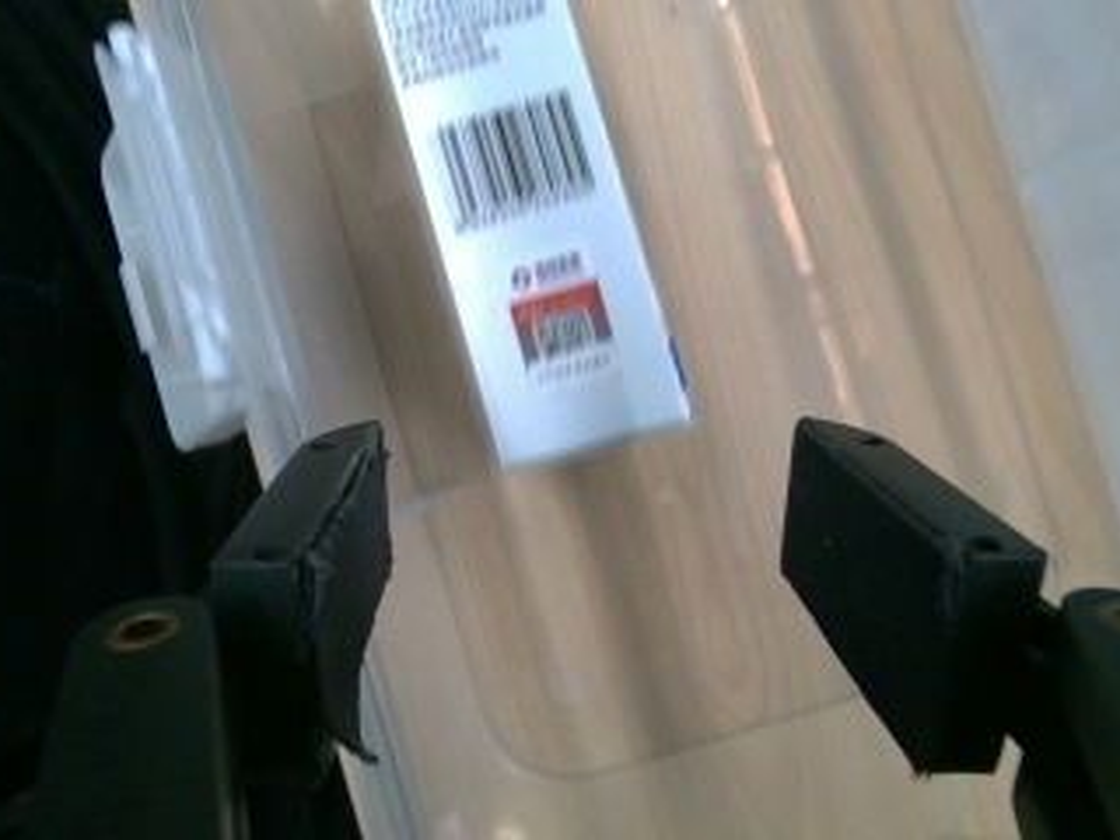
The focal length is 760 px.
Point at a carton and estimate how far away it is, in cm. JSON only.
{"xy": [537, 229], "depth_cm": 13.4}
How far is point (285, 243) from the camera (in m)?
0.224
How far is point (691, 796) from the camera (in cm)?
21.9
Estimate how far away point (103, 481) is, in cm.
21.9
